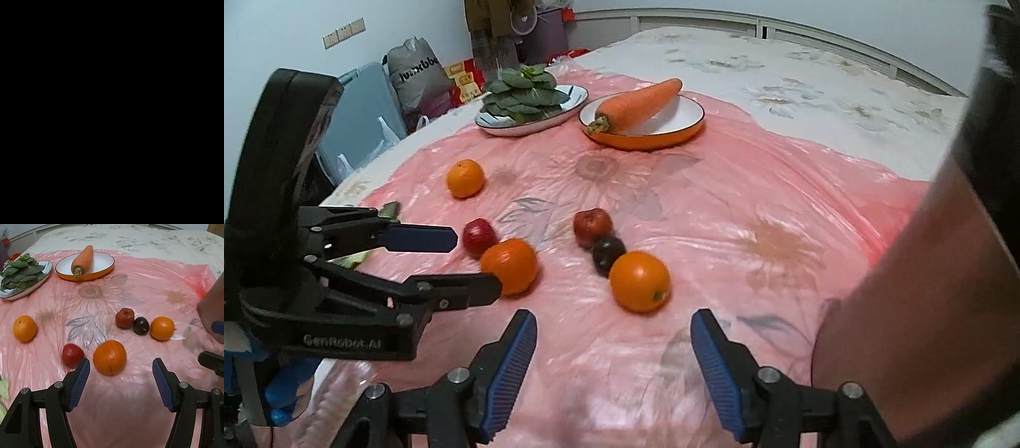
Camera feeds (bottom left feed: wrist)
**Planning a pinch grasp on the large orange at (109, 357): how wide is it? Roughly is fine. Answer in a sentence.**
The width of the large orange at (109, 357) is 4 centimeters.

